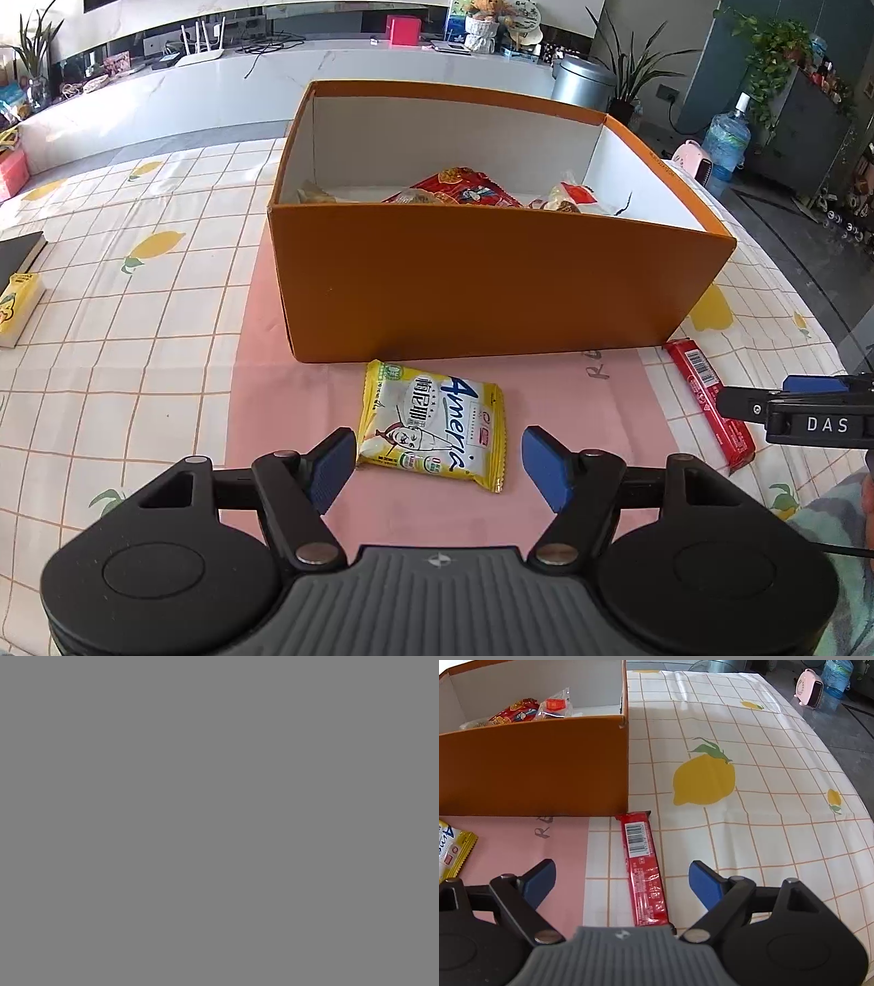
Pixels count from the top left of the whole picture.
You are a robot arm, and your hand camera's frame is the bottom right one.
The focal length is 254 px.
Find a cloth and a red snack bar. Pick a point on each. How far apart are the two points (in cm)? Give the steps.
Cloth: pixel (745, 738), depth ≈ 34.2 cm
Red snack bar: pixel (644, 868), depth ≈ 20.5 cm
Gap in the image plane ≈ 22.5 cm
Depth gap = 34.2 - 20.5 = 13.7 cm
Total distance = sqrt(gap in the image plane^2 + depth gap^2) = sqrt(22.5^2 + 13.7^2) = 26.3 cm
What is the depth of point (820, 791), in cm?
27.8
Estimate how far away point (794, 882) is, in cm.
7.7
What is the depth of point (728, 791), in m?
0.27
